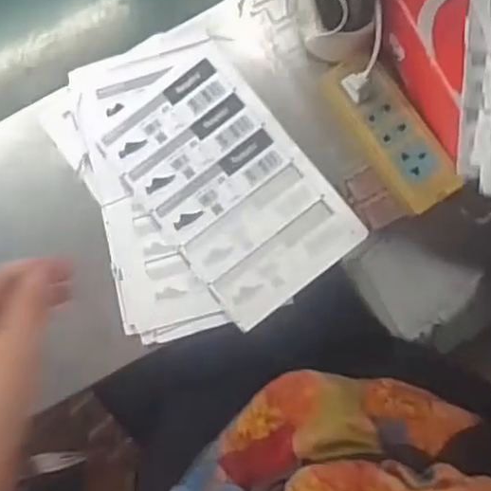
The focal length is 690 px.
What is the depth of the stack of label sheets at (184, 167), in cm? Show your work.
Endpoints: (76, 69), (265, 320)
Actual size ≈ 29.6 cm
Apparent size = √((265 - 76)² + (320 - 69)²) = 314 px
Depth = focal length × actual size / apparent size = 690 × 29.6 / 314 = 65.0 cm
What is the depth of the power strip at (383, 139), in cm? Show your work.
Endpoints: (339, 66), (439, 204)
Actual size ≈ 15.6 cm
Apparent size = √((439 - 339)² + (204 - 66)²) = 170 px
Depth = focal length × actual size / apparent size = 690 × 15.6 / 170 = 63.3 cm
